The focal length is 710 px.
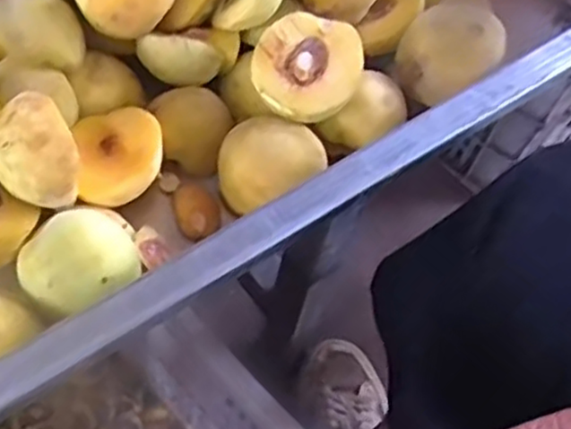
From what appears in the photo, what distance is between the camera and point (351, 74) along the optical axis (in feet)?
1.403

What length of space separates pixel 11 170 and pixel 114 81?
0.359 ft

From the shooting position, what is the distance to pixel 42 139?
1.160ft

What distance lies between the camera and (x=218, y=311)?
79.6 cm

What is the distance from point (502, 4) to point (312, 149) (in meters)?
0.263

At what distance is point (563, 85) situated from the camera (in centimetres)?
78.9

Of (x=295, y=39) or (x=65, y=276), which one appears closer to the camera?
(x=65, y=276)

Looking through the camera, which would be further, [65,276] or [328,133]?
[328,133]

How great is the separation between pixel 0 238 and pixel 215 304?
17.87 inches

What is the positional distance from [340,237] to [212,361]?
14.2cm

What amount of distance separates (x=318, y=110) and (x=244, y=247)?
0.108 meters

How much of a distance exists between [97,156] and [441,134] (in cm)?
19.9

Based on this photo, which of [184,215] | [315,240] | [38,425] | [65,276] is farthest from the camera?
[38,425]

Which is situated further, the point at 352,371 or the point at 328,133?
the point at 352,371

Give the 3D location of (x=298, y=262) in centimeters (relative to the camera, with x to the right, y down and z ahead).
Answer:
(1.1, 4.0, 59.5)

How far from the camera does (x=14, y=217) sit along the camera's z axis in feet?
1.247

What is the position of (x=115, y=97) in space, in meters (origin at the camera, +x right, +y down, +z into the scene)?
(-0.107, -0.073, 0.441)

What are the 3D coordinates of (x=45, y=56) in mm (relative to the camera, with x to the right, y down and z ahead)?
(-138, -90, 403)

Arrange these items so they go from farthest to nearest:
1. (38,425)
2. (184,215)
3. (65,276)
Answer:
(38,425), (184,215), (65,276)

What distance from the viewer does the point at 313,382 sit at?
2.446 ft

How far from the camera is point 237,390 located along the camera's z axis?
48.7cm

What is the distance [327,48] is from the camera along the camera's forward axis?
426 millimetres

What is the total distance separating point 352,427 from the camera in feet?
2.240
